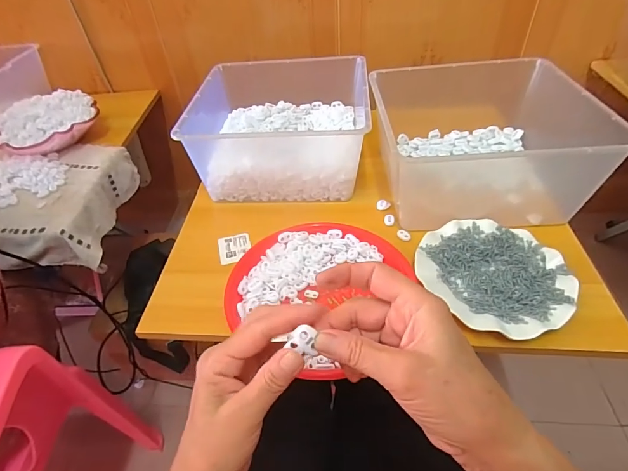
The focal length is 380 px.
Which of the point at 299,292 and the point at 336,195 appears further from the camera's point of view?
the point at 336,195

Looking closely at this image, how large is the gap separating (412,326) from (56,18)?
1274mm

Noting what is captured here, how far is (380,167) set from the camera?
0.711 metres

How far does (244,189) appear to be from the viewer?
2.108ft

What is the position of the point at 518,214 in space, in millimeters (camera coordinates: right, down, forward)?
(311, -31, 604)

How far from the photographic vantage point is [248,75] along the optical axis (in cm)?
74.9

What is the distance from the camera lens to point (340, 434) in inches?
17.98

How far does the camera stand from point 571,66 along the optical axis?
0.942m

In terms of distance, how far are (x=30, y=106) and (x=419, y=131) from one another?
84.3 centimetres

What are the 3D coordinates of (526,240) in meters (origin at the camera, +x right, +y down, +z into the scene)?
(0.287, 0.008, 0.537)

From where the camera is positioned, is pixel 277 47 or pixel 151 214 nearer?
pixel 277 47

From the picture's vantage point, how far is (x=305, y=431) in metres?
0.453

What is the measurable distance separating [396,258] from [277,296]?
0.555 ft

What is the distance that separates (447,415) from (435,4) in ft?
2.984

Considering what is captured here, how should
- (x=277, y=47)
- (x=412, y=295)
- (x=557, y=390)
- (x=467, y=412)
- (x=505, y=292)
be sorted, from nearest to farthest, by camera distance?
(x=467, y=412) < (x=412, y=295) < (x=505, y=292) < (x=557, y=390) < (x=277, y=47)

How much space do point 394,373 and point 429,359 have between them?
2.1 centimetres

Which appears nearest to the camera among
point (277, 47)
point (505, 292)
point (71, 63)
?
point (505, 292)

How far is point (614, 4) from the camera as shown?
84.6 centimetres

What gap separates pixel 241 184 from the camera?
63.3 cm

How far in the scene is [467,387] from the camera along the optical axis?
0.211 meters

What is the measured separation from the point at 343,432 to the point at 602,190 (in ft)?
3.572

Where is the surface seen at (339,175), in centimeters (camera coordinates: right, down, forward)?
(3.9, -9.5, 61.5)

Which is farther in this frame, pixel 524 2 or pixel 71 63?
pixel 71 63
